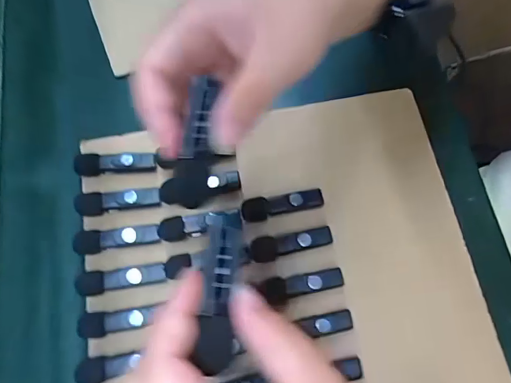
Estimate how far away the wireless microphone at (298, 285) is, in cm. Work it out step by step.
Edge pixels: (262, 295), (342, 275)
Real size across the view ~ 6.3 cm
Size in the image = sqrt((342 - 262)**2 + (295 - 275)**2) = 82 px
Focal length ~ 410 px
Distance from the camera = focal length * real size / size in the image = 410 * 6.3 / 82 = 31.5 cm
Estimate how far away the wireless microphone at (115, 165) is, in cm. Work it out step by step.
Edge pixels: (73, 165), (156, 163)
Real size across the view ~ 6.8 cm
Size in the image = sqrt((156 - 73)**2 + (165 - 163)**2) = 83 px
Distance from the camera = focal length * real size / size in the image = 410 * 6.8 / 83 = 33.6 cm
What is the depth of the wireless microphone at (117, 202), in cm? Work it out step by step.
Edge pixels: (74, 205), (160, 196)
Real size across the view ~ 6.9 cm
Size in the image = sqrt((160 - 74)**2 + (205 - 196)**2) = 86 px
Distance from the camera = focal length * real size / size in the image = 410 * 6.9 / 86 = 32.9 cm
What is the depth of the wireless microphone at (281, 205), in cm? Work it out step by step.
Edge pixels: (240, 213), (323, 196)
Real size across the view ~ 6.7 cm
Size in the image = sqrt((323 - 240)**2 + (213 - 196)**2) = 85 px
Distance from the camera = focal length * real size / size in the image = 410 * 6.7 / 85 = 32.3 cm
